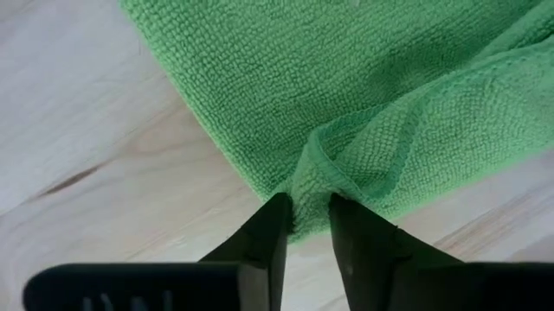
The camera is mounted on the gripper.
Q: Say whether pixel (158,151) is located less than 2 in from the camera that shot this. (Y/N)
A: N.
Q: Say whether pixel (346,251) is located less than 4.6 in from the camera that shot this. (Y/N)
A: Y.
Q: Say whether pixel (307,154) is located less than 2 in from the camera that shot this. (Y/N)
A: N.
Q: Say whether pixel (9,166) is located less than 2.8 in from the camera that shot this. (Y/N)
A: N.
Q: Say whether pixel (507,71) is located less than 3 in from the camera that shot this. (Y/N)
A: N.
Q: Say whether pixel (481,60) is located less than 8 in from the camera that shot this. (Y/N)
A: Y.
